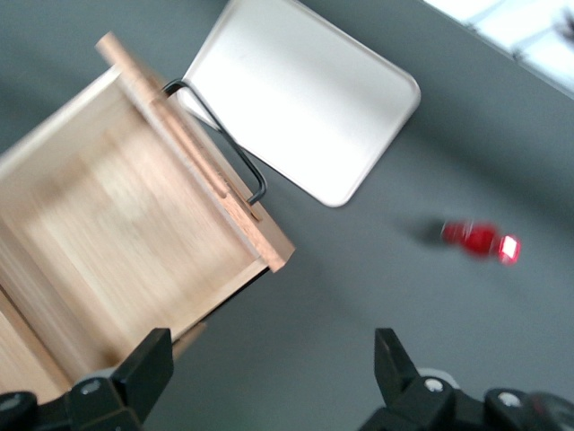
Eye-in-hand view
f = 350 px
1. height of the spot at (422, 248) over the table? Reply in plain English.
Its height is 0.0 cm.
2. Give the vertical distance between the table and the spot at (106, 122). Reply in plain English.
Its height is 23.5 cm.
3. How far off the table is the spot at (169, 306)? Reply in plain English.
It's 22.3 cm up.
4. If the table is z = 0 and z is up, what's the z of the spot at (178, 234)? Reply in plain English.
Its height is 22.2 cm.
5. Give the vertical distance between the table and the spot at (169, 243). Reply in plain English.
It's 22.2 cm up.
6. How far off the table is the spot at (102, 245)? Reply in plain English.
Its height is 21.9 cm.
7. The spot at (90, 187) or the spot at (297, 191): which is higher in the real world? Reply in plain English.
It's the spot at (90, 187).
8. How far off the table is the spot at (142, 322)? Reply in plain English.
Its height is 22.2 cm.
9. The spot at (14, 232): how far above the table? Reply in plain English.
It's 22.3 cm up.
